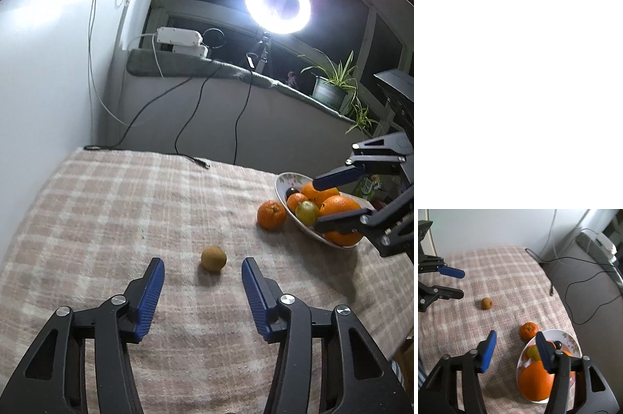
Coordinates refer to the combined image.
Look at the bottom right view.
Do you know how wide the small brown kiwi-like fruit near x=487, y=303 is, in millimetres? Just the number. 29
Could you figure out which of the green-yellow fruit near x=532, y=351 and the small brown kiwi-like fruit near x=487, y=303 is farther away? small brown kiwi-like fruit
From the camera's point of view, is the pink-and-white checked cloth near x=506, y=280 or the white floral bowl near x=570, y=336 farther away? pink-and-white checked cloth
what is distance of the mandarin near x=529, y=330 to the camera
Use millimetres. Just the number. 188
How far off is the white floral bowl near x=570, y=336 from the small brown kiwi-like fruit near x=487, y=303, in millimetres? Just the number. 212
Calculate the distance from the green-yellow fruit near x=532, y=351 to the mandarin near x=529, y=330. Use millimetres. Just the number. 45
